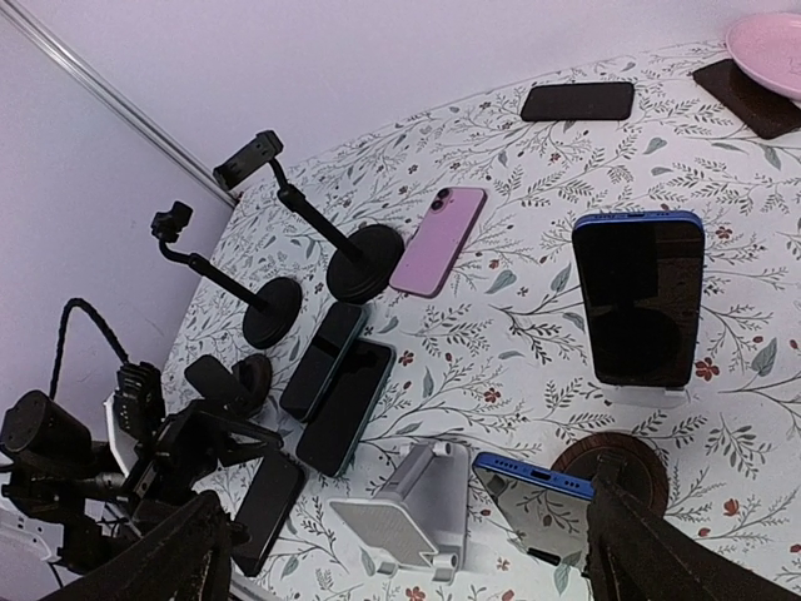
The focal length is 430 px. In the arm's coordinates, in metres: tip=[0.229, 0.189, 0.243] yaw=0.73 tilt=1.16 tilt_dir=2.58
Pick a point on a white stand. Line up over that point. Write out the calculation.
White stand: pixel (413, 525)
Spot straight below the gripper: (553, 533)
Gap right in the picture ≈ -0.094 m
Gap up in the picture ≈ 0.017 m
Picture right, in the arm's axes = (cos(yaw), sin(yaw)) = (cos(0.73), sin(0.73)) = (0.745, 0.667)
Picture up, in the arm's axes = (-sin(yaw), cos(yaw)) = (-0.667, 0.745)
Move = gap right × picture right + gap up × picture up = -0.094 × (0.745, 0.667) + 0.017 × (-0.667, 0.745) = (-0.081, -0.050) m
New position = tip + move = (0.229, 0.189) + (-0.081, -0.050) = (0.148, 0.139) m
Distance to move = √((-0.081)² + (-0.050)²) = 0.095 m
Lined up before moving (within 0.02 m)? 0.095 ≥ 0.02, so no
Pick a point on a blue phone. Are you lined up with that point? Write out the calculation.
Blue phone: pixel (638, 259)
Spot straight below the gripper: (553, 533)
Gap right in the picture ≈ 0.081 m
Gap up in the picture ≈ 0.117 m
Picture right, in the arm's axes = (cos(yaw), sin(yaw)) = (cos(0.73), sin(0.73)) = (0.745, 0.667)
Picture up, in the arm's axes = (-sin(yaw), cos(yaw)) = (-0.667, 0.745)
Move = gap right × picture right + gap up × picture up = 0.081 × (0.745, 0.667) + 0.117 × (-0.667, 0.745) = (-0.018, 0.141) m
New position = tip + move = (0.229, 0.189) + (-0.018, 0.141) = (0.211, 0.330) m
Distance to move = √((-0.018)² + 0.141²) = 0.142 m
Lined up (within 0.02 m)? 0.142 ≥ 0.02, so no
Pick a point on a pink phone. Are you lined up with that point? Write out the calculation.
Pink phone: pixel (438, 241)
Spot straight below the gripper: (553, 533)
Gap right in the picture ≈ -0.093 m
Gap up in the picture ≈ 0.319 m
Picture right, in the arm's axes = (cos(yaw), sin(yaw)) = (cos(0.73), sin(0.73)) = (0.745, 0.667)
Picture up, in the arm's axes = (-sin(yaw), cos(yaw)) = (-0.667, 0.745)
Move = gap right × picture right + gap up × picture up = -0.093 × (0.745, 0.667) + 0.319 × (-0.667, 0.745) = (-0.282, 0.176) m
New position = tip + move = (0.229, 0.189) + (-0.282, 0.176) = (-0.053, 0.365) m
Distance to move = √((-0.282)² + 0.176²) = 0.332 m
Lined up (within 0.02 m)? 0.332 ≥ 0.02, so no
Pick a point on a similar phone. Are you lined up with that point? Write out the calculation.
Similar phone: pixel (343, 322)
Spot straight below the gripper: (553, 533)
Gap right in the picture ≈ -0.217 m
Gap up in the picture ≈ 0.254 m
Picture right, in the arm's axes = (cos(yaw), sin(yaw)) = (cos(0.73), sin(0.73)) = (0.745, 0.667)
Picture up, in the arm's axes = (-sin(yaw), cos(yaw)) = (-0.667, 0.745)
Move = gap right × picture right + gap up × picture up = -0.217 × (0.745, 0.667) + 0.254 × (-0.667, 0.745) = (-0.331, 0.044) m
New position = tip + move = (0.229, 0.189) + (-0.331, 0.044) = (-0.102, 0.233) m
Distance to move = √((-0.331)² + 0.044²) = 0.334 m
Lined up (within 0.02 m)? 0.334 ≥ 0.02, so no
